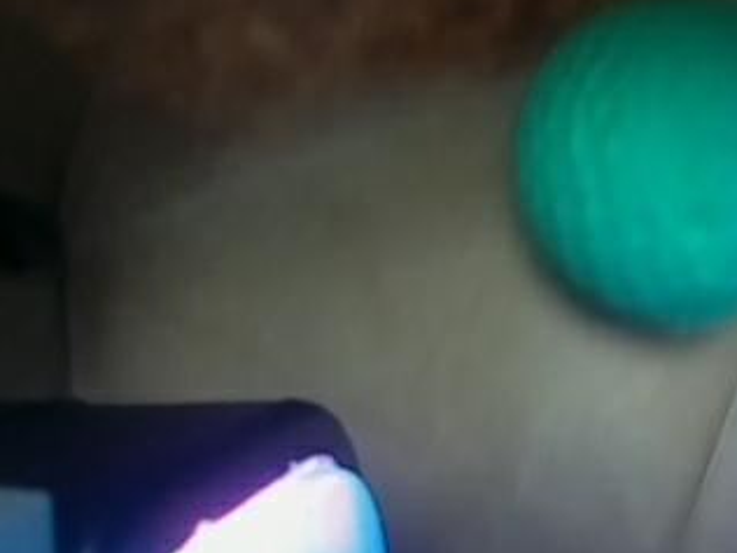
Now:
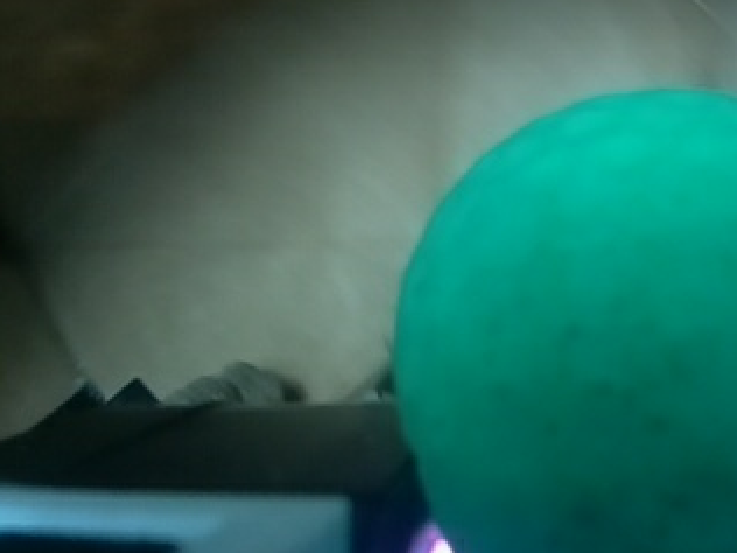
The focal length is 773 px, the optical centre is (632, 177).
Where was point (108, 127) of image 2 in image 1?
[250, 154]
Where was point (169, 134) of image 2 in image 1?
[327, 200]
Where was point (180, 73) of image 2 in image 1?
[376, 125]
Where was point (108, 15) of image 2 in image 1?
[320, 16]
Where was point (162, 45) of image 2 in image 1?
[368, 79]
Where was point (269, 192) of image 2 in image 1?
[434, 348]
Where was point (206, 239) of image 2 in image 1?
[319, 373]
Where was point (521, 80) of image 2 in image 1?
out of view
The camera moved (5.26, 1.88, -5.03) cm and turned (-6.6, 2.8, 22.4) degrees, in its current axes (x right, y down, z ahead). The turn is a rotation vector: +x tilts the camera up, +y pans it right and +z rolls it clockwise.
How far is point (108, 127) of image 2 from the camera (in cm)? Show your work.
In image 1: (250, 154)
Lens distortion: too large to triangulate
Depth ~ 16.8 cm
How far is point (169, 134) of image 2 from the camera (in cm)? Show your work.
In image 1: (327, 200)
Lens distortion: too large to triangulate
Depth ~ 16.8 cm
